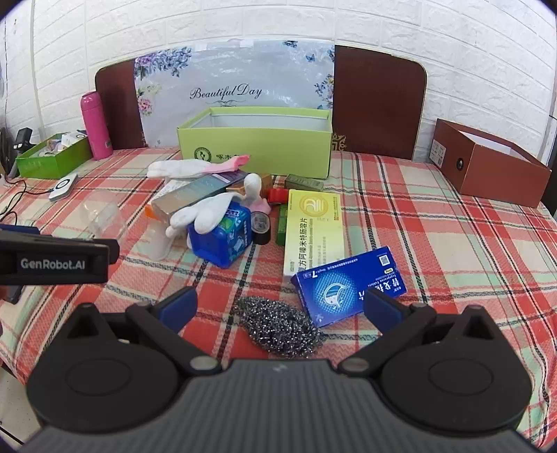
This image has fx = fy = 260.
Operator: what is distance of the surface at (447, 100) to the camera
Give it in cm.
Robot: 47.7cm.
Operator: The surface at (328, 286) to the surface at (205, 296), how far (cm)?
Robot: 12.7cm.
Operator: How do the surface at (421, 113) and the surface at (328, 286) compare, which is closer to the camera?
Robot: The surface at (328, 286).
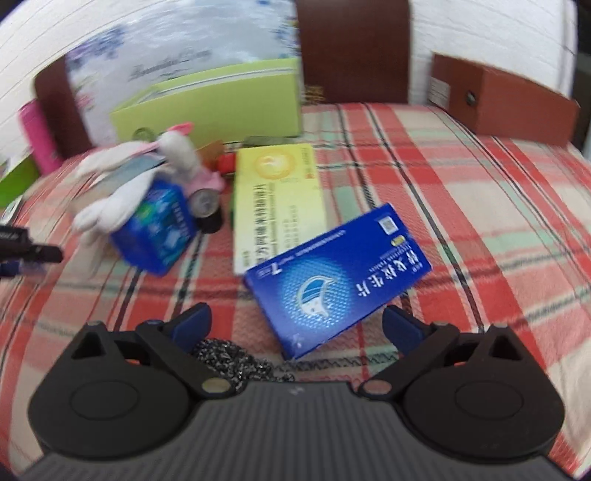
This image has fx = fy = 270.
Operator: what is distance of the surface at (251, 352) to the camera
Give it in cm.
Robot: 15.3cm.
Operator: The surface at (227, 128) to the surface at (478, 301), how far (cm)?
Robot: 34.6cm.
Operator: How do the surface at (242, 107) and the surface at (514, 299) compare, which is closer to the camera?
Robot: The surface at (514, 299).
